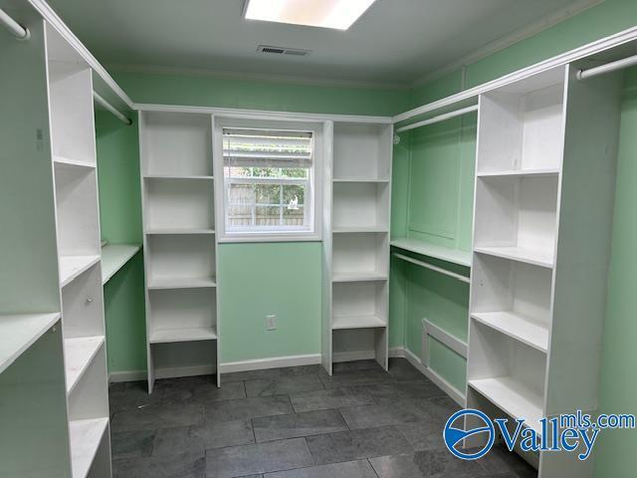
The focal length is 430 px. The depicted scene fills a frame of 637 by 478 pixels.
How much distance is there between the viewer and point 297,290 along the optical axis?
12.7 feet

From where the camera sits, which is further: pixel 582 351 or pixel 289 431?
pixel 289 431

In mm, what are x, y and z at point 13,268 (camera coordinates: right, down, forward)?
(-1049, 101, 1494)

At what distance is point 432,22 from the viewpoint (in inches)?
101

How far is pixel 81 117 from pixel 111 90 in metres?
0.62

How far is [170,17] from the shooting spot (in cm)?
250

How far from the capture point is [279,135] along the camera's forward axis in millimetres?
3766

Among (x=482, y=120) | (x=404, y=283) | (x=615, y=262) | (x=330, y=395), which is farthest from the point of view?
(x=404, y=283)

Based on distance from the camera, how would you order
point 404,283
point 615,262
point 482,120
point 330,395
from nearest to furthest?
point 615,262
point 482,120
point 330,395
point 404,283

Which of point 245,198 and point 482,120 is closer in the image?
point 482,120

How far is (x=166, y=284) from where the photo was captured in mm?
3406

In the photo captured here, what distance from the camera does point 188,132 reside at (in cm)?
354

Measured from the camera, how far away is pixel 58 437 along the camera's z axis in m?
1.56

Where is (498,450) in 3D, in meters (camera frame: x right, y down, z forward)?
(1.11, 1.31, 2.69)

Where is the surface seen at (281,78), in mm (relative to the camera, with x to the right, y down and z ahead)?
(-317, -1366, 3691)

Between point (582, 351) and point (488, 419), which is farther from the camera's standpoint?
point (488, 419)

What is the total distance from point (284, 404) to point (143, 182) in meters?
1.95

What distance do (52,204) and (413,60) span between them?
272 cm

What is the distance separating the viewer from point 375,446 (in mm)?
2709

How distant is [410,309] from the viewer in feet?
13.4

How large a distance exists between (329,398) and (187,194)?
78.3 inches

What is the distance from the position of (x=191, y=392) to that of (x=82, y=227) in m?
1.82

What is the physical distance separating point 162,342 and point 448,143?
8.91 ft
